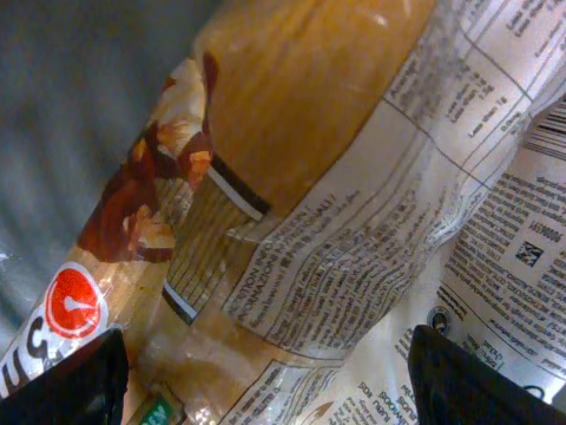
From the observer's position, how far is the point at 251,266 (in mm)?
72

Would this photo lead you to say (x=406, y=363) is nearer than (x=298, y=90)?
No

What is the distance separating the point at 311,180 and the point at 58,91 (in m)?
0.09

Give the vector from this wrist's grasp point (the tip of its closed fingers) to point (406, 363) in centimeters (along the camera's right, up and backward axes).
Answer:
(3.9, -0.9, -1.6)

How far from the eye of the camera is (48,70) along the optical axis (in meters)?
0.11

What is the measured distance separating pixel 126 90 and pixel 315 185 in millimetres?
79

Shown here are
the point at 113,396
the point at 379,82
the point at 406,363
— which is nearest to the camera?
the point at 379,82

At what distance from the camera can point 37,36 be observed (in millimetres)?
109

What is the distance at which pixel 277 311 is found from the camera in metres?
0.07

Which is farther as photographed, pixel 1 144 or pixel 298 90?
pixel 1 144

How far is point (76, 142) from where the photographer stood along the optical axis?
0.12 m

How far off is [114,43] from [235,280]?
0.08m

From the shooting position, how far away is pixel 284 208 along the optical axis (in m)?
0.07

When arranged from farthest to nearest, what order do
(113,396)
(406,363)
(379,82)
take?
(406,363), (113,396), (379,82)

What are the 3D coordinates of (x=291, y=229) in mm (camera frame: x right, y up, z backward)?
(2, -3, -71)

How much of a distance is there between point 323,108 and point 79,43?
8.6cm

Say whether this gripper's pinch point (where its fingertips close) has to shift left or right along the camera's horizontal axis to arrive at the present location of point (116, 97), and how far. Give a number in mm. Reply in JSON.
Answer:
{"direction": "left", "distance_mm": 48}

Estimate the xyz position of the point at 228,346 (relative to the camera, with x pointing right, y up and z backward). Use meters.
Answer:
(-0.011, -0.027, -0.076)

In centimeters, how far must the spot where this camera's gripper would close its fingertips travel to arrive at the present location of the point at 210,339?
2.3

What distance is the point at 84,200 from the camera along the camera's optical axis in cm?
12.6

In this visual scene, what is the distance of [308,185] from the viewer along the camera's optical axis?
6.8 centimetres

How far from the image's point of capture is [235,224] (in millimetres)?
71

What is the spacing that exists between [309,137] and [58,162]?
0.10 metres

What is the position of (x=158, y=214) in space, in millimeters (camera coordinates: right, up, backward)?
(-28, 0, -85)

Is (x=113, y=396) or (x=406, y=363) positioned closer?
(x=113, y=396)

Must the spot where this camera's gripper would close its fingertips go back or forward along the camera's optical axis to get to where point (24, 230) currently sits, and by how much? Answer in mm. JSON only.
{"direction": "forward", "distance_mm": 33}
